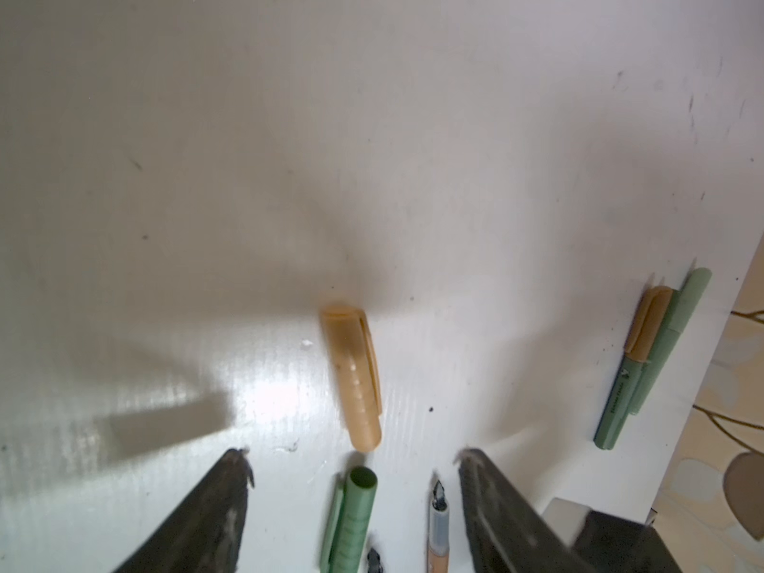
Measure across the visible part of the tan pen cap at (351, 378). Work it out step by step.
Real span ≈ 1.6 cm
Edge pixels: (337, 382), (377, 372)
Span in the image = sqrt((377 - 337)^2 + (382 - 372)^2) = 41 px
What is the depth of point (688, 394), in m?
0.417
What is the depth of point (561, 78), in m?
0.140
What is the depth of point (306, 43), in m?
0.087
